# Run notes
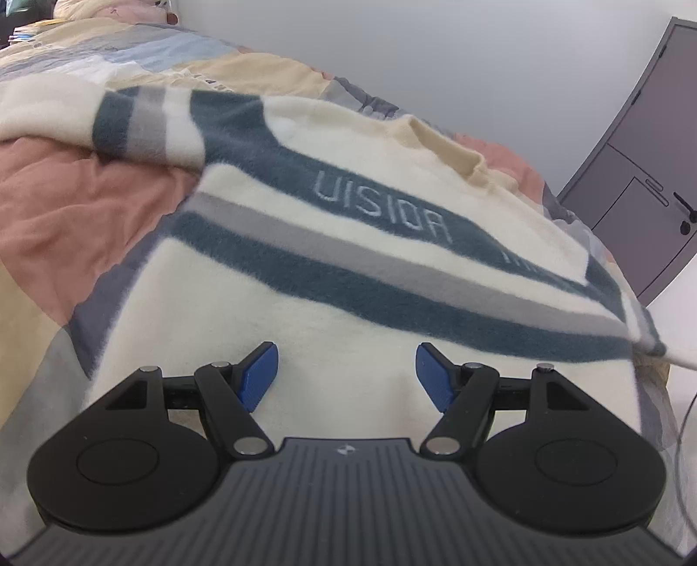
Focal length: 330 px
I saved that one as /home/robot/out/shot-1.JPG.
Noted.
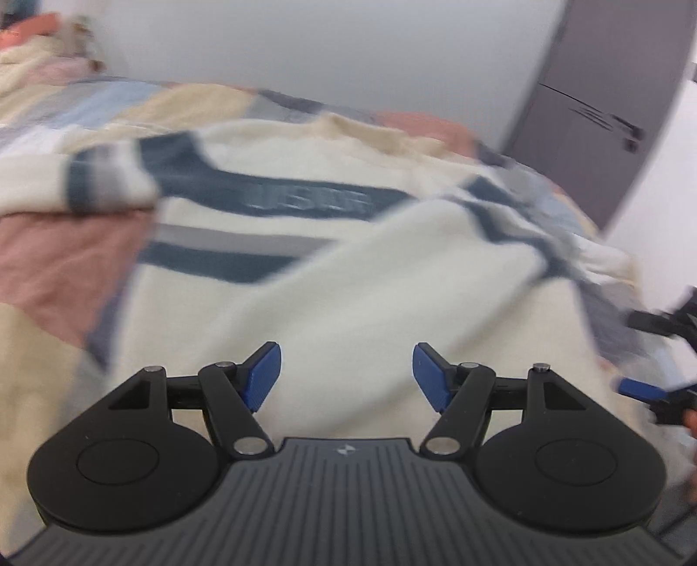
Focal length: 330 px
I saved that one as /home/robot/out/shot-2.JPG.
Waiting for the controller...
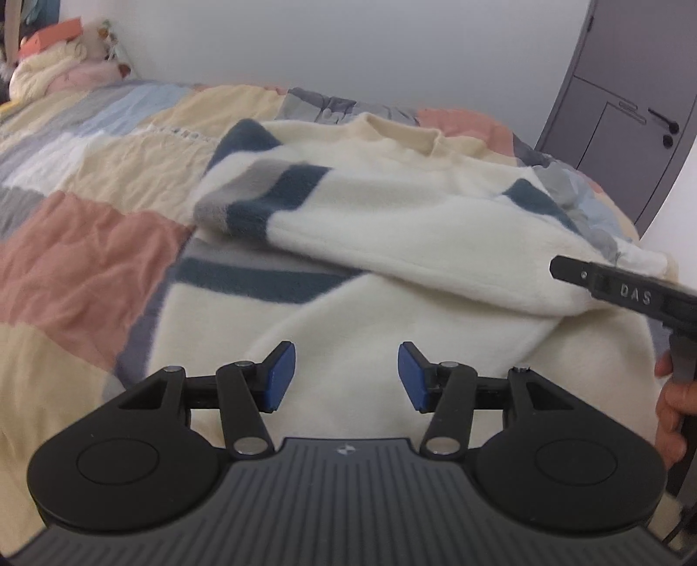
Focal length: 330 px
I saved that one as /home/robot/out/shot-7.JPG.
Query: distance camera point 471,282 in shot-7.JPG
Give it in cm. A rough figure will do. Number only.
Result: 25
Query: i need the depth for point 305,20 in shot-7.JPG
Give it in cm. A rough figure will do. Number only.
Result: 128
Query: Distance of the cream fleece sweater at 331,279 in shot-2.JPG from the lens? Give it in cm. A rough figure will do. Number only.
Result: 26
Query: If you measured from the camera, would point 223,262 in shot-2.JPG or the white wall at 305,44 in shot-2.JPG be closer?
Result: point 223,262 in shot-2.JPG
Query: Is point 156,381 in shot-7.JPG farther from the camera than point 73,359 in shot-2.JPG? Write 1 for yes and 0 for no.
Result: 0
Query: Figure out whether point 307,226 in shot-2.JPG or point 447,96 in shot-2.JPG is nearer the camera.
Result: point 307,226 in shot-2.JPG
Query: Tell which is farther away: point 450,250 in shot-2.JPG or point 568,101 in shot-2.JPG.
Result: point 568,101 in shot-2.JPG
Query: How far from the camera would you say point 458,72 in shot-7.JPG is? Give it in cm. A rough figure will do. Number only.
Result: 147
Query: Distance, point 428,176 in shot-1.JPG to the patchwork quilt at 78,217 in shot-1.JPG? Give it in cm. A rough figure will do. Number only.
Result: 38
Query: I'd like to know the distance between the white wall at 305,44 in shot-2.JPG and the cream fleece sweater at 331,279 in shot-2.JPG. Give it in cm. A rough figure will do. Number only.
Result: 167
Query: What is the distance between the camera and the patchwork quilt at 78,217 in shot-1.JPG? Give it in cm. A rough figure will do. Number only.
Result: 17
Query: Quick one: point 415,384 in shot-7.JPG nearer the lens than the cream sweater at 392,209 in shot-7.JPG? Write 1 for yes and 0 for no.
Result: 1
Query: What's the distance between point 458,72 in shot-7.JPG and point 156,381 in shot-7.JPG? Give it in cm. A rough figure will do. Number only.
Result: 192
